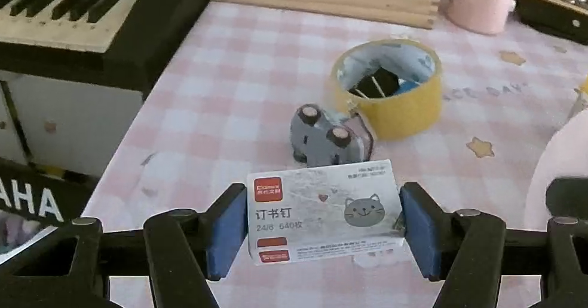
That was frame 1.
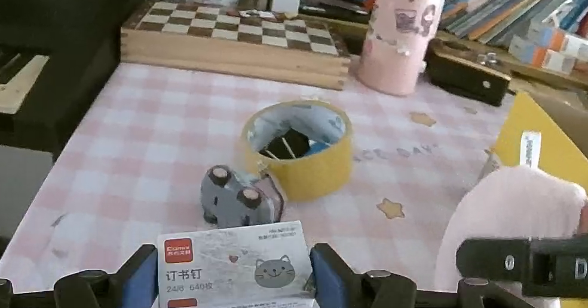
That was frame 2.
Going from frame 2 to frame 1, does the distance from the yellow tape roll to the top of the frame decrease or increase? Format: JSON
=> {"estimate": "decrease"}
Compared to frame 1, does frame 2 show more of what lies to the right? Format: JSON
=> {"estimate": "yes"}
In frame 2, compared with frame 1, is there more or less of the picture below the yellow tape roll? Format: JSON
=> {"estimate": "less"}
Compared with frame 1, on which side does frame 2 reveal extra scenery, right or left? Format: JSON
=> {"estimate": "right"}
